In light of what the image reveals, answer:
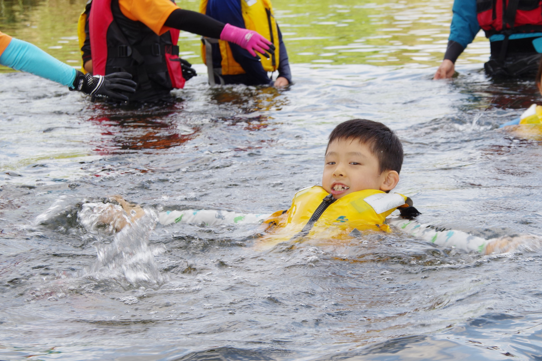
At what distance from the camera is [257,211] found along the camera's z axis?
7328 mm

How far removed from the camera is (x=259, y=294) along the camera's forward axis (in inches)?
178

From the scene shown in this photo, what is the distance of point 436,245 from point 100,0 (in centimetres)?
726

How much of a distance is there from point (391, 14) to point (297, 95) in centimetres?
2062

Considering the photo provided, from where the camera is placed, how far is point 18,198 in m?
7.53

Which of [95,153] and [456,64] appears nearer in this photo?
[95,153]

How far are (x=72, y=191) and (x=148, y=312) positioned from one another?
3783mm

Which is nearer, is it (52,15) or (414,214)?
(414,214)

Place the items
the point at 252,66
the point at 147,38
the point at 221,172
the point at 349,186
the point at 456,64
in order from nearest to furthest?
the point at 349,186 < the point at 221,172 < the point at 147,38 < the point at 252,66 < the point at 456,64

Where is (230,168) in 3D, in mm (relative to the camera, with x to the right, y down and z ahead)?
(-327, -98, 9062)

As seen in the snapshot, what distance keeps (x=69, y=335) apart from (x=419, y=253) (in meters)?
2.14

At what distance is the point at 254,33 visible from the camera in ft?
38.3

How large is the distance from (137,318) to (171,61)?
30.7 feet

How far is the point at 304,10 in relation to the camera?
131ft

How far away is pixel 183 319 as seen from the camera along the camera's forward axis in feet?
13.5

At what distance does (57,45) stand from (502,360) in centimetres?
2276

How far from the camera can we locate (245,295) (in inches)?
178

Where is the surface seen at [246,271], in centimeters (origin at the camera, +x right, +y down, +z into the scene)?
(-11, 42, 515)

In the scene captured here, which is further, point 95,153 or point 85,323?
point 95,153

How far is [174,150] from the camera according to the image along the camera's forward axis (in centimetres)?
1004

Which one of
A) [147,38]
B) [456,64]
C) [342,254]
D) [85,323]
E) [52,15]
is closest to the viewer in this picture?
[85,323]

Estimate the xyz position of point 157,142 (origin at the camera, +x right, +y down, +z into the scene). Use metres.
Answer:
(-1.08, -0.36, 10.66)

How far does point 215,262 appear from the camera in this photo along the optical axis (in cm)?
537
